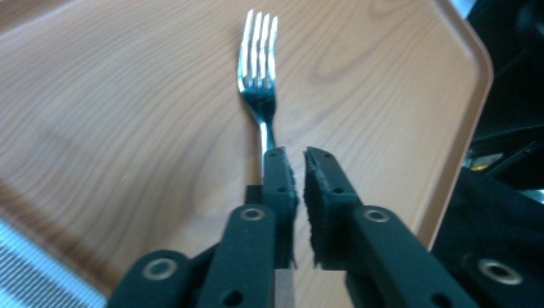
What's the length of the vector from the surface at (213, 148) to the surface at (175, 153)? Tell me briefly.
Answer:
Roughly 2.1 cm in a straight line.
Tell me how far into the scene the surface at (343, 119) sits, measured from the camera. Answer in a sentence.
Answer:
The surface at (343, 119) sits about 20.2 cm away.
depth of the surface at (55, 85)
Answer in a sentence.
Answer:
The surface at (55, 85) sits about 12.7 cm away.
